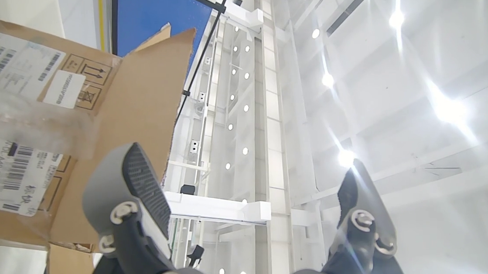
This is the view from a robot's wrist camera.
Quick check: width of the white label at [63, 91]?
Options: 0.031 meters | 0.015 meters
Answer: 0.031 meters
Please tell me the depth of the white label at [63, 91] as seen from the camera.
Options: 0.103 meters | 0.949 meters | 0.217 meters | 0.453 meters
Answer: 0.217 meters
